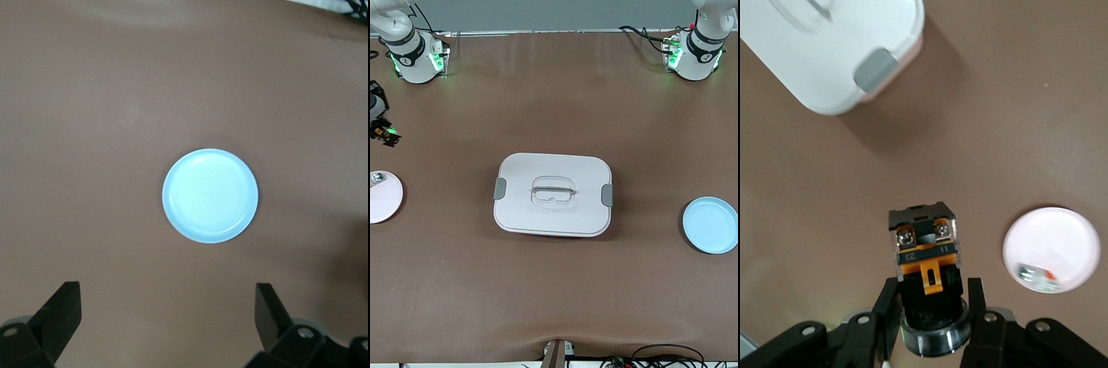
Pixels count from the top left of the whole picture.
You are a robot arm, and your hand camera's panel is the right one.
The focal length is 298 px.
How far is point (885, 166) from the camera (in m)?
0.616
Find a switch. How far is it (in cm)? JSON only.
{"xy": [923, 244], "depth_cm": 13.5}
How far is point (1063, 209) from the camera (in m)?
0.583
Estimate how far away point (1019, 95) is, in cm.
56.4
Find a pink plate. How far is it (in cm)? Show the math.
Location: (1055, 234)
Endpoints: (1002, 250), (1100, 250)
Span in the image = 1100 - 1002 = 98 px
Actual span ≈ 19.6 cm
Depth = focal length * actual span / span in the image = 298 * 19.6 / 98 = 59.6 cm
